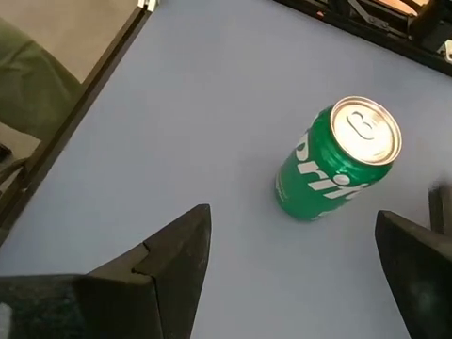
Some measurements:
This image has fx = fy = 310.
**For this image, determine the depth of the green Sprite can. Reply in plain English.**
It's 202 millimeters away.

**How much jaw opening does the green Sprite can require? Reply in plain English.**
It measures about 60 millimeters.

